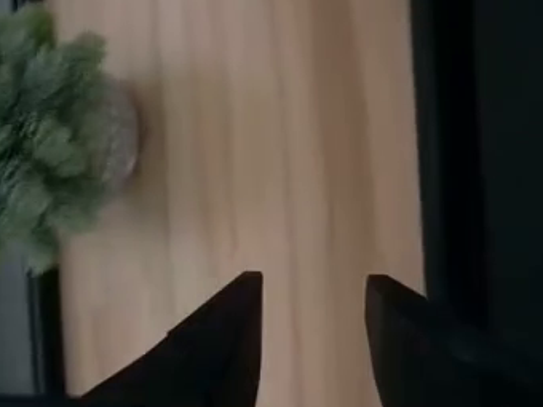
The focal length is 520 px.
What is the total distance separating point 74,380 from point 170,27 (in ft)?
0.831

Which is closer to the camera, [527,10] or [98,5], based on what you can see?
[527,10]

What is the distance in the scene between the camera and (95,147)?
30.3cm

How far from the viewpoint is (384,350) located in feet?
0.312

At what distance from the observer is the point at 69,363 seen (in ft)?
1.224

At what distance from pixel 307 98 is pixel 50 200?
0.478 ft

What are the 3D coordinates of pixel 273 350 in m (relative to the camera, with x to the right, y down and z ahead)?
(0.001, 0.077, 0.271)

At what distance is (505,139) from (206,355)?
6.93 inches

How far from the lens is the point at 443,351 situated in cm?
7.2

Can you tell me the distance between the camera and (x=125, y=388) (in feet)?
0.199

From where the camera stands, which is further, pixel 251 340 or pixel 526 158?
pixel 526 158

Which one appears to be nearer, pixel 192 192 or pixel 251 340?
pixel 251 340

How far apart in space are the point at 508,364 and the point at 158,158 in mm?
280

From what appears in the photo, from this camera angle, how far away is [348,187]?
24.8 centimetres

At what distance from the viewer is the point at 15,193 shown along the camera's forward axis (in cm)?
25.7

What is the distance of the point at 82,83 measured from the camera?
28.3 centimetres

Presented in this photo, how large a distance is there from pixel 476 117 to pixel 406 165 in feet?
0.117

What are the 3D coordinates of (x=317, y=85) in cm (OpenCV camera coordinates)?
(2.3, -5.9, 25.8)

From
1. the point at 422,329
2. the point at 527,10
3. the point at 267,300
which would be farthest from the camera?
the point at 267,300

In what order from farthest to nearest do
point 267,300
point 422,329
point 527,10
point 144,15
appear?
point 144,15, point 267,300, point 527,10, point 422,329

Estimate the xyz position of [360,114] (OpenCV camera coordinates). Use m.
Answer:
(0.042, -0.042, 0.244)

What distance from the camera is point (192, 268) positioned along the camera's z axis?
30.6cm

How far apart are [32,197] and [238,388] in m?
0.228
